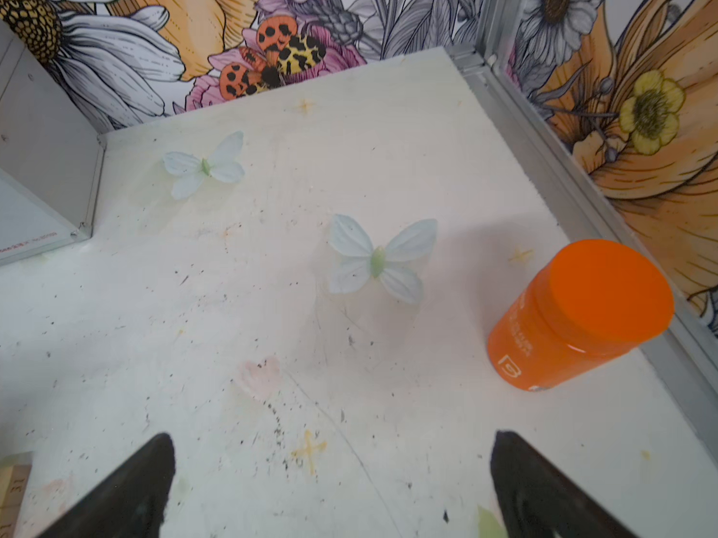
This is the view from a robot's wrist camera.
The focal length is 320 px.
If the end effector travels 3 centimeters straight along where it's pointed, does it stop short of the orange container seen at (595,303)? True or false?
True.

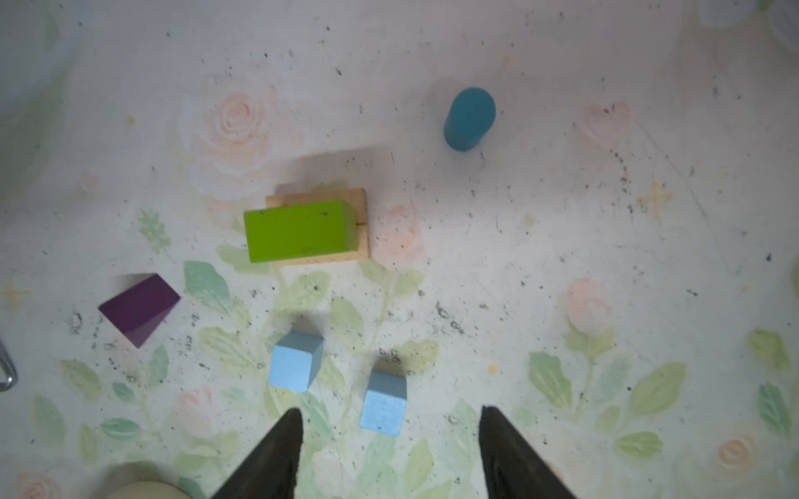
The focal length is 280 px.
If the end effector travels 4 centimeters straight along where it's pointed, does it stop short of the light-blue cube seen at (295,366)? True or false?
True.

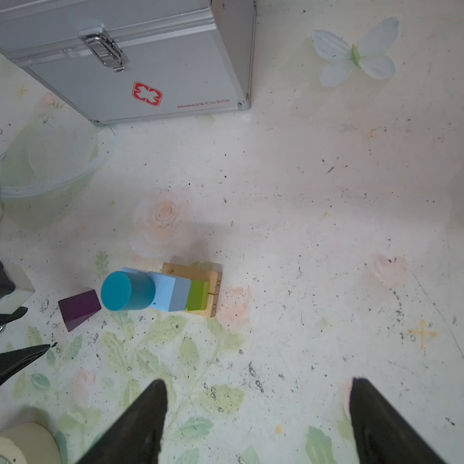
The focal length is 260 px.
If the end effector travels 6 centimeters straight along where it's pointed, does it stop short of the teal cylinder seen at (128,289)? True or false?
True.

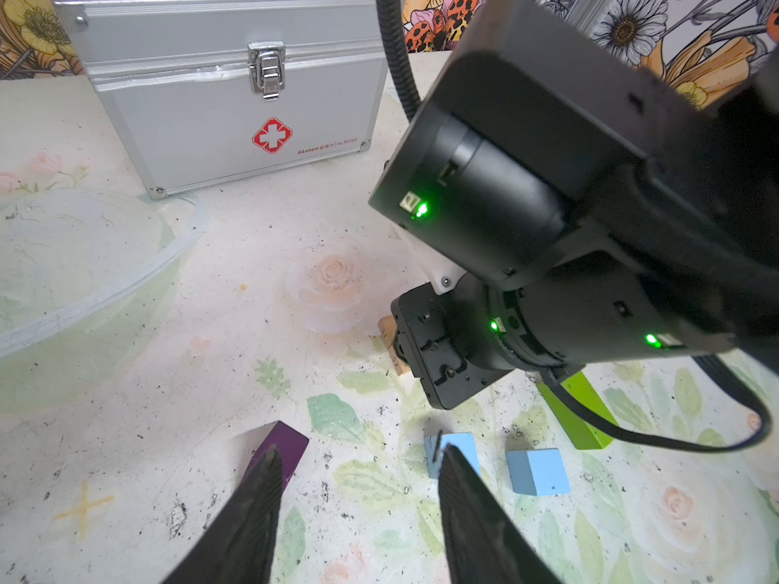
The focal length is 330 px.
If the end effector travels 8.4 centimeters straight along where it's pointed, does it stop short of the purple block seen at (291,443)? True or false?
True.

